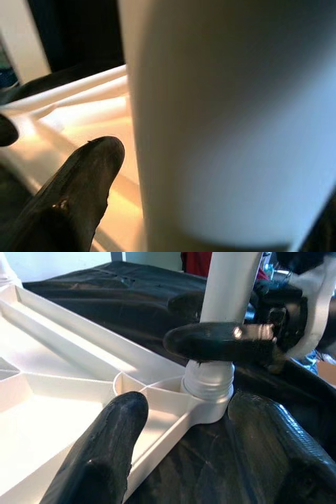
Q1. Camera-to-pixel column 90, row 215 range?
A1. I'd estimate 2.6 in.

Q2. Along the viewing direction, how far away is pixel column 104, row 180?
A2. Estimated at 3.0 in.

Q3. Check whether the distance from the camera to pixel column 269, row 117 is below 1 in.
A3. No.

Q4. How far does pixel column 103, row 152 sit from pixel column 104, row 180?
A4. ~0.4 in

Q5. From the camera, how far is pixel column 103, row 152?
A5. I'd estimate 3.2 in.

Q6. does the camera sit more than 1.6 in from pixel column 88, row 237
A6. Yes.

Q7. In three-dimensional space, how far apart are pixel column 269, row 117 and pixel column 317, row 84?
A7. Around 0.8 in.

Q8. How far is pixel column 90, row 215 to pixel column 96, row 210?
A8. Looks like 0.1 in.

